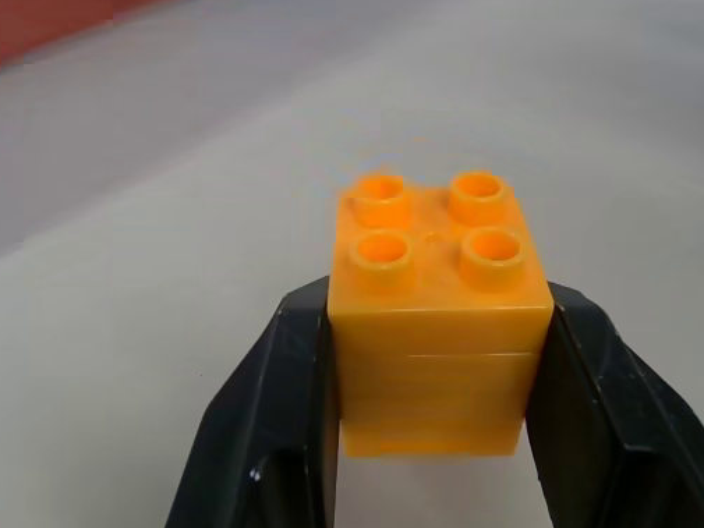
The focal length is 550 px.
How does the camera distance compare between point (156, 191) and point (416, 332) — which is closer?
point (416, 332)

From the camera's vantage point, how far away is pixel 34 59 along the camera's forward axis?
330mm

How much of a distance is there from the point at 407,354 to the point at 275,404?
2.3 centimetres

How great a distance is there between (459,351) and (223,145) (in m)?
0.188

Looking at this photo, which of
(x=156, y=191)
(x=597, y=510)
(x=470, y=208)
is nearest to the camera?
(x=597, y=510)

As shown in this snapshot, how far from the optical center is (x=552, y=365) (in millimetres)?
75

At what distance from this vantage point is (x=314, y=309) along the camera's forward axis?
3.04 inches

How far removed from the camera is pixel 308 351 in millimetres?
69

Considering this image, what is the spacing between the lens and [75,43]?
0.350 metres

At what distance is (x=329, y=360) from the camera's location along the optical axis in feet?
0.250

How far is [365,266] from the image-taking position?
7.6 centimetres

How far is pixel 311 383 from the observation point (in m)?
0.065

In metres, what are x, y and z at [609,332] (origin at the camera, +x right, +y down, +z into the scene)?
(0.034, 0.009, 0.071)

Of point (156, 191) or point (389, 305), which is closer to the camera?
point (389, 305)

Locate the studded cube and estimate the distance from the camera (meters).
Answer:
[439, 309], 0.075 meters

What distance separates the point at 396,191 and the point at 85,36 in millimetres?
336

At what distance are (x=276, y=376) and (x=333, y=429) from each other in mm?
15

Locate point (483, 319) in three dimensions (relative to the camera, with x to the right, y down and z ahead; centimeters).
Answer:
(1.8, 0.8, 7.5)
